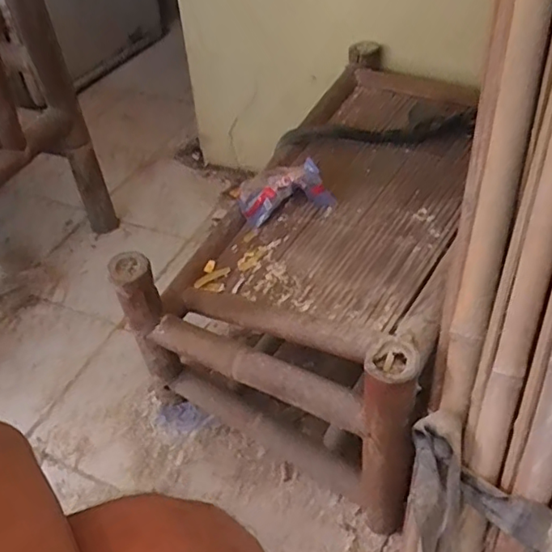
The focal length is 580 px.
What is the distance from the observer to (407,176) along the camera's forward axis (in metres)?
0.935

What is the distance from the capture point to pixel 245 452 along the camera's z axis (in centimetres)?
101.4

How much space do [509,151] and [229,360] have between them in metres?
0.452

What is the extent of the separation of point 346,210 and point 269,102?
0.557 metres

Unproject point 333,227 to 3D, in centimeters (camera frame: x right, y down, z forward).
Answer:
(8.9, -7.5, 89.0)

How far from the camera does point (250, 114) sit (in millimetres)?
1377

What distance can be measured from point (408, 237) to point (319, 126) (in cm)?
34.9

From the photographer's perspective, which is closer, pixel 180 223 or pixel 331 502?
pixel 331 502

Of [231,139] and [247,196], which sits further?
[231,139]

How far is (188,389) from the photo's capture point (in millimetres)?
1050

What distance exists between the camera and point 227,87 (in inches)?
53.17

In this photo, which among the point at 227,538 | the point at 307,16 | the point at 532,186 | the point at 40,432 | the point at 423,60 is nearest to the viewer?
the point at 227,538

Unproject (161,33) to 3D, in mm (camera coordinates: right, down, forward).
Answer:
(-410, -867, 2068)

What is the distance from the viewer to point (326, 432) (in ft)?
3.205

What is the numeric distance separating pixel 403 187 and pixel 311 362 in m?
0.407

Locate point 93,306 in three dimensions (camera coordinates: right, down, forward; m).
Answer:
(-0.411, 0.068, 1.302)

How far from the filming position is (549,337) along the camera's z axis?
0.547 metres

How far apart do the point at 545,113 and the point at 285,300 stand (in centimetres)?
40.4

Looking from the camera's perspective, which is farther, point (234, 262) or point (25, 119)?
point (25, 119)

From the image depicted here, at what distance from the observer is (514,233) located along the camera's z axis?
0.587 meters

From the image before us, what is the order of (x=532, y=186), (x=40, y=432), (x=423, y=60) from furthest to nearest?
(x=423, y=60) > (x=40, y=432) > (x=532, y=186)

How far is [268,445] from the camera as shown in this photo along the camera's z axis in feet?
3.317

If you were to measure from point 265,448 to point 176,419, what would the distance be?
6.90 inches
